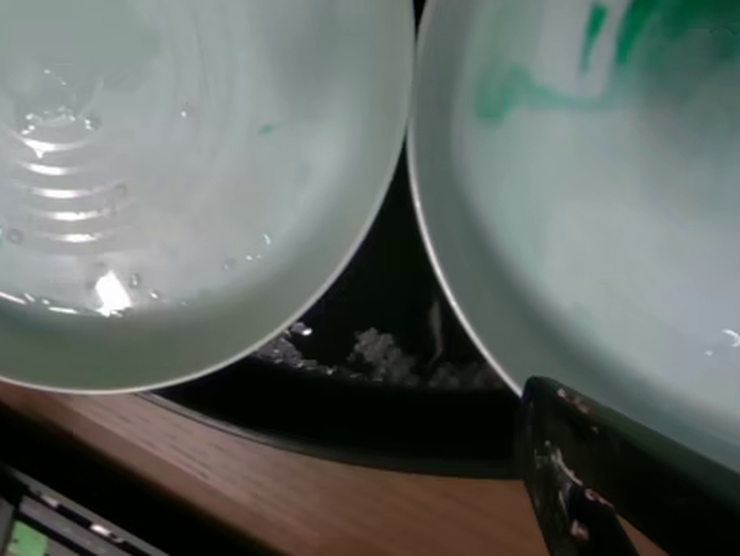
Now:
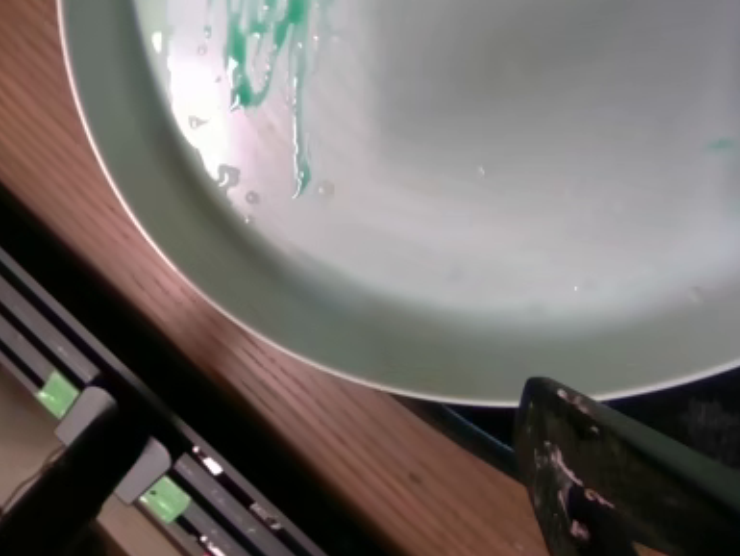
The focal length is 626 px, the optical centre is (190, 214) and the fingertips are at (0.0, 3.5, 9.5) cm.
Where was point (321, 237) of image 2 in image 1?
[32, 277]
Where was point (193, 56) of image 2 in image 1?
out of view
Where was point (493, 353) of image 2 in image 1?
[185, 334]
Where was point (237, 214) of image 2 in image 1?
out of view
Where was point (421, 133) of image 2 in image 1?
[66, 172]
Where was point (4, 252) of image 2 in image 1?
out of view
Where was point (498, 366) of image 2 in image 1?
[194, 343]
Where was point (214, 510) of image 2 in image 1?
[68, 541]
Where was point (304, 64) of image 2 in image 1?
out of view
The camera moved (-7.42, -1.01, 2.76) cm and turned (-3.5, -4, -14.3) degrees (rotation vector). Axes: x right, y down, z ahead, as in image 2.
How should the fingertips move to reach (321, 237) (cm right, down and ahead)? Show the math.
In image 1: (32, 277)
Lens distortion: small
Without the rotation = (32, 277) rotated by (3.5, 4, 14.3) degrees = (72, 203)
Disparity in x = 72 - 321 = -249 px
Pixels from centre = 72 - 190 = -118 px
Depth = (focal length * move right - pixels from centre * move ahead) / disparity = (626 * (-7.42) - (-118) * 2.76) / (-249) = (-4644.92 - (-325.68)) / (-249) = -4319.24 / (-249) = 17.3 cm
Right of the camera = (x - centre x) * depth / focal length = (321 - 190) * 17.3 / 626 = 3.6 cm
Down from the camera = (y - centre y) * depth / focal length = (237 - 214) * 17.3 / 626 = 0.6 cm
From the fingertips = (right, down, depth) - fingertips = (3.6, 0.6, 17.3) - (0.0, 3.5, 9.5) = (3.6, -2.9, 7.8) cm
Is that point where the fingertips would close? no
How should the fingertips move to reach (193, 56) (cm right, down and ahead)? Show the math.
In image 1: out of view, so can't triangulate
Estimated depth ≈ 16.7 cm
Right of the camera = (x - centre x) * depth / focal length = (193 - 190) * 16.7 / 626 = 0.1 cm
Down from the camera = (y - centre y) * depth / focal length = (56 - 214) * 16.7 / 626 = -4.2 cm
From the fingertips = (right, down, depth) - fingertips = (0.1, -4.2, 16.7) - (0.0, 3.5, 9.5) = (0.1, -7.7, 7.2) cm
Is that point where the fingertips would close? no
